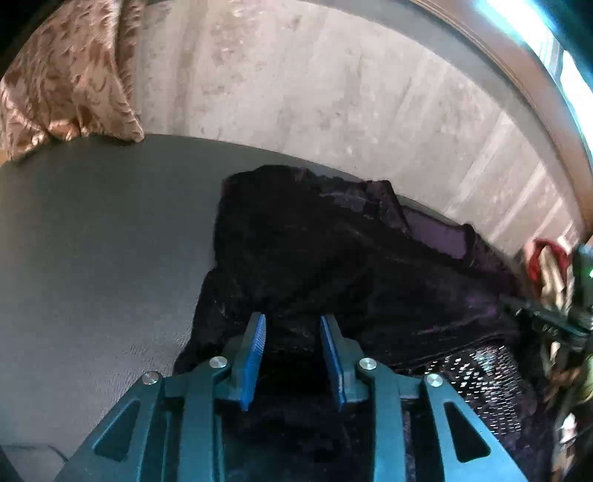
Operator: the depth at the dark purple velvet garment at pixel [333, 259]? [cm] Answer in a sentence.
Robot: The dark purple velvet garment at pixel [333, 259] sits about 19.1 cm away.
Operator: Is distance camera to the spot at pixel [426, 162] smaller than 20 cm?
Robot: no
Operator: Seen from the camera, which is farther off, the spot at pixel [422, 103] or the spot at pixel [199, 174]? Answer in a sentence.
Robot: That's the spot at pixel [422, 103].
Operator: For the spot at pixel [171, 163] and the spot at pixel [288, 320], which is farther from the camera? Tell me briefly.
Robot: Looks like the spot at pixel [171, 163].
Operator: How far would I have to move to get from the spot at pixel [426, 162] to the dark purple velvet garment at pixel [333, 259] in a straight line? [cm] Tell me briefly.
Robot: Roughly 29.1 cm in a straight line.
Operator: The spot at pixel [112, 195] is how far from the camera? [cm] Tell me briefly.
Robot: Roughly 16.3 cm from the viewpoint.
